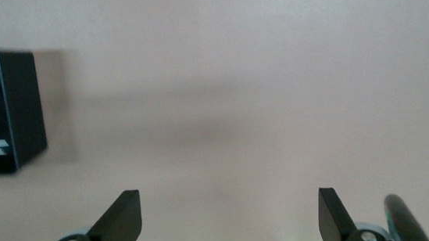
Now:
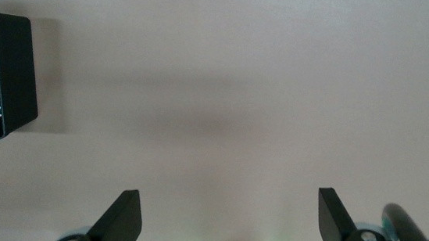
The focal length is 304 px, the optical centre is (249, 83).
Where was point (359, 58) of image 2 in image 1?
[361, 59]
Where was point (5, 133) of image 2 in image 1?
[18, 166]
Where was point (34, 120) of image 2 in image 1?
[45, 150]
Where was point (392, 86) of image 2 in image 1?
[396, 83]
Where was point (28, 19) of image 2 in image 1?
[31, 54]
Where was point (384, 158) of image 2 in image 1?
[396, 155]
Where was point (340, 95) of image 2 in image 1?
[346, 97]
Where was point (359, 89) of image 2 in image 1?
[365, 89]
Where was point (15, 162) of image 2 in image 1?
[28, 196]
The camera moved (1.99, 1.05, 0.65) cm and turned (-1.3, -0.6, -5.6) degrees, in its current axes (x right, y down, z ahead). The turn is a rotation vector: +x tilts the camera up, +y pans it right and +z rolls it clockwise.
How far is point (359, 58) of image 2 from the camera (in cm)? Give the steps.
Same point in image 1: (361, 59)
Lens distortion: small
Corrected for the turn = (361, 59) rotated by (1.3, 0.6, 5.6) degrees = (367, 63)
Parallax in x = 367 - 359 = 8 px, too small to triangulate
Depth by eye ≈ 63.0 cm
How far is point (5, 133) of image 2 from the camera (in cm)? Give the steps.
Same point in image 1: (18, 166)
Lens distortion: small
Corrected for the turn = (18, 166) rotated by (1.3, 0.6, 5.6) degrees = (18, 136)
Parallax in x = 18 - 5 = 13 px
Pixels from centre = 18 - 249 = -231 px
Depth = (focal length · move right - pixels from centre · move ahead) / parallax = (304 · 1.99 - (-231) · 0.65) / 13 = (604.96 - (-150.15)) / 13 = 755.11 / 13 = 58.1 cm
